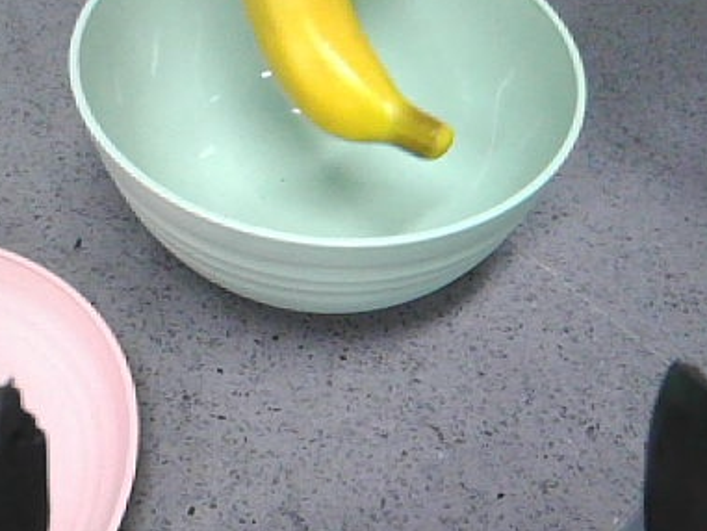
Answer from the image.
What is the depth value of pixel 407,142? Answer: about 343 mm
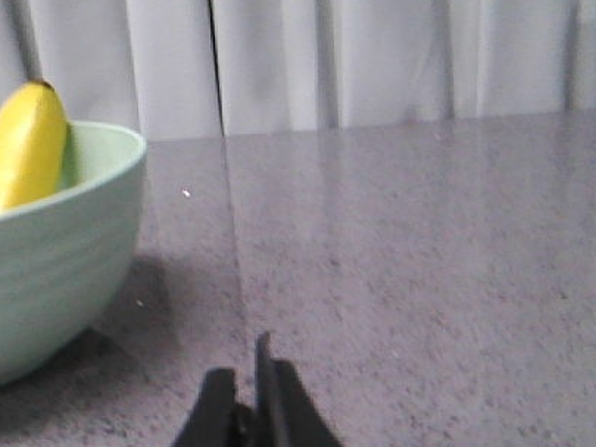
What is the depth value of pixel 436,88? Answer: about 752 mm
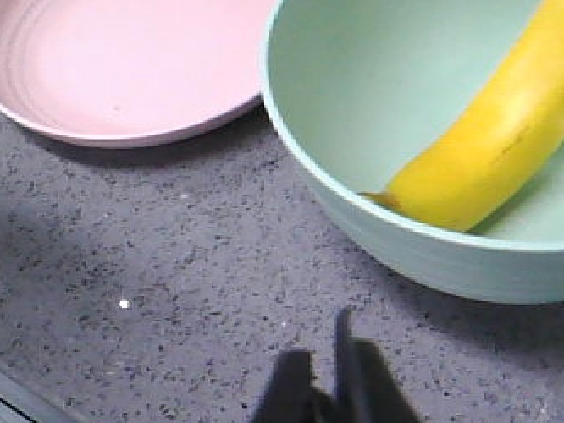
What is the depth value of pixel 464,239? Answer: about 259 mm
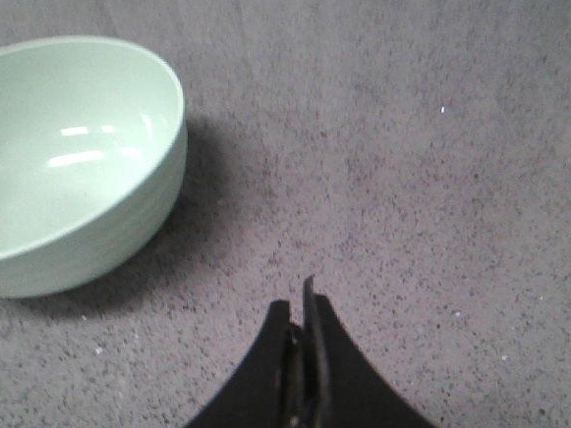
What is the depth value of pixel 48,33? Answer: about 545 mm
